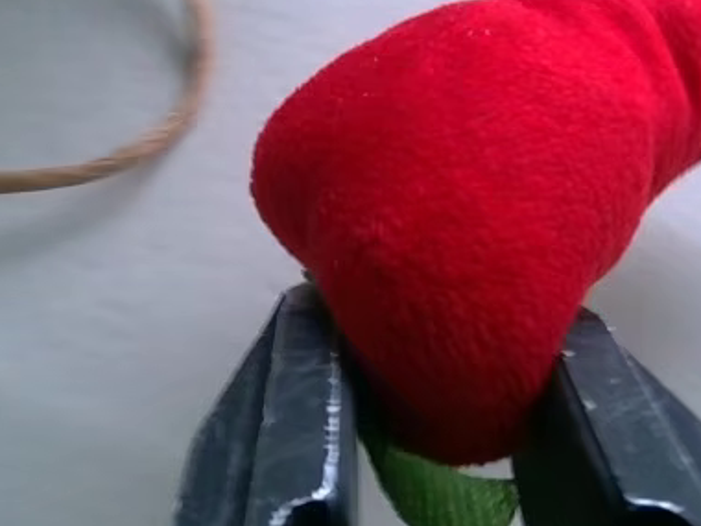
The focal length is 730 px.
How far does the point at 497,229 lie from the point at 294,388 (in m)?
0.024

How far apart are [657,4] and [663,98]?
0.041ft

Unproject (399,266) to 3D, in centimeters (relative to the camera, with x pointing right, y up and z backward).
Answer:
(0.4, 0.0, -6.6)

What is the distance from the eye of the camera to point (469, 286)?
0.213 ft

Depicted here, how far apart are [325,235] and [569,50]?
0.032 m

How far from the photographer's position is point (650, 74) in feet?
0.266

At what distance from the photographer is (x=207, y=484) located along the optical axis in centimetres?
6.2

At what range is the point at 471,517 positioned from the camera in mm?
81

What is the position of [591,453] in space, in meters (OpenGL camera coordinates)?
(0.021, -0.016, -0.063)

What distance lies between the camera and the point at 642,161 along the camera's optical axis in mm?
76

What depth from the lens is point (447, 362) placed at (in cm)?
6.6

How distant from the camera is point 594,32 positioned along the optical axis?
0.079m

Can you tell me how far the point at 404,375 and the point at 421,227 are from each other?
1.4 cm

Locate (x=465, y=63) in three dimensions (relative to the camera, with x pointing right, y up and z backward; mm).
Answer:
(12, 21, -74)

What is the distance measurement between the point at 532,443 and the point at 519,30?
0.043 m

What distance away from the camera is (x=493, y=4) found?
0.081 meters

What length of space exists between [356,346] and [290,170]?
20 mm

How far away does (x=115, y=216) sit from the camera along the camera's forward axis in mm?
127
